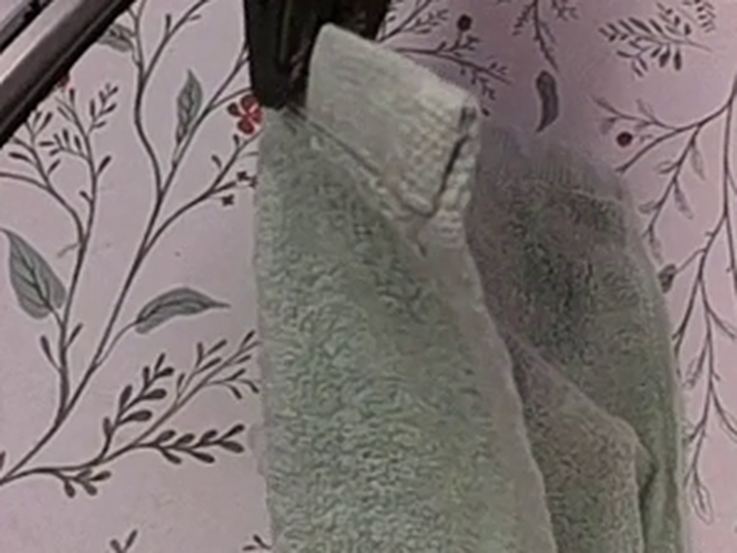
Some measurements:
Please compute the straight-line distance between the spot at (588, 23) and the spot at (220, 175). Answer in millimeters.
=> The distance is about 172 mm.
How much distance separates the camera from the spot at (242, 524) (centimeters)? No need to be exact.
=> It's about 23 cm away.
